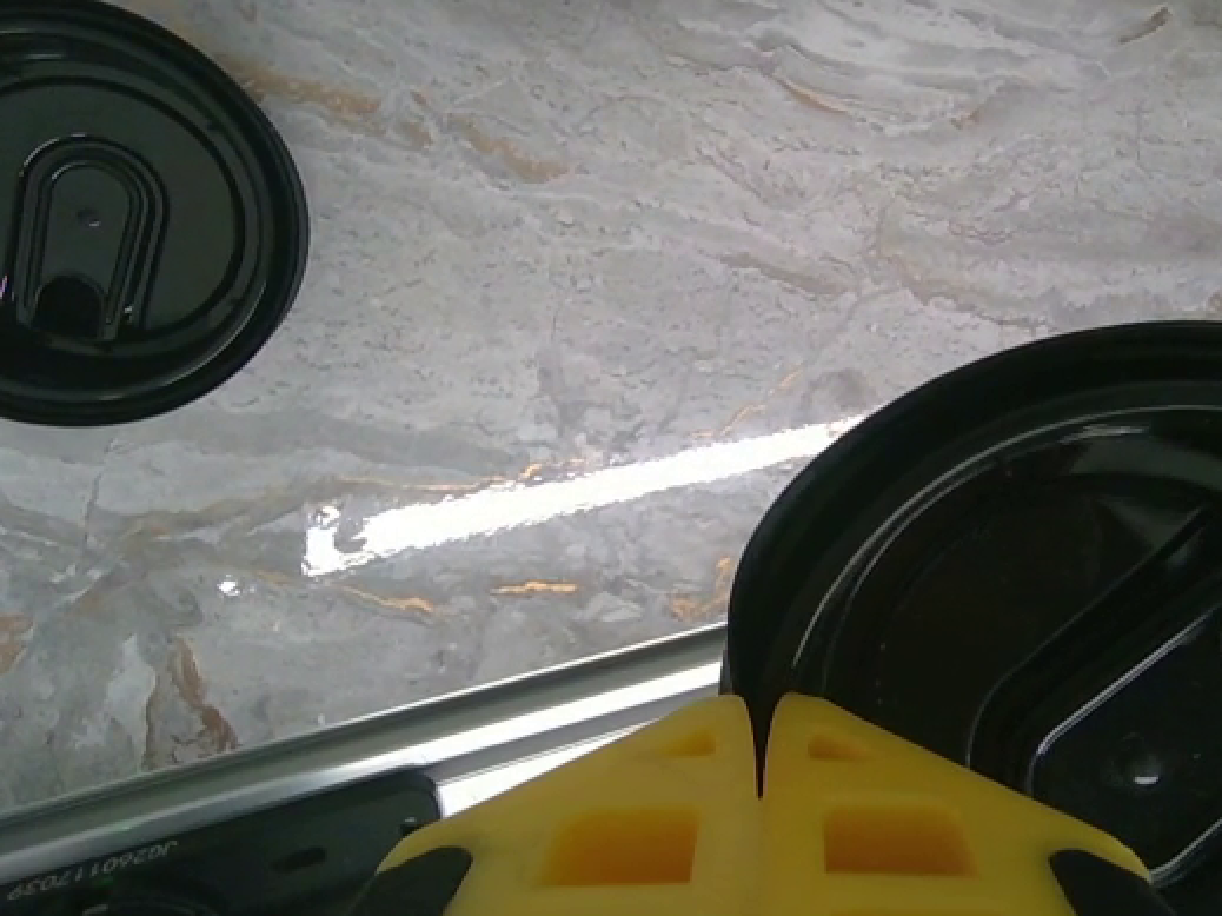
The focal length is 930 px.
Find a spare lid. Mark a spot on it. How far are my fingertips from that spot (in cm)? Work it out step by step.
Where the fingertips would meet: pixel (759, 754), depth ≈ 9.3 cm
Spare lid: pixel (114, 208), depth ≈ 21.0 cm
Ahead = object depth - fingertip depth = 21.0 - 9.3 = 11.7 cm
Right of the fingertips ≈ -14.6 cm
Down from the fingertips ≈ -8.1 cm
Total distance = √(ahead² + right² + down²) = √(11.7² + (-14.6)² + (-8.1)²) = 20.4 cm
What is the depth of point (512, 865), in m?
0.061
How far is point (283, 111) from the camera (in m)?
0.251
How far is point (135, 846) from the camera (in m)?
0.287
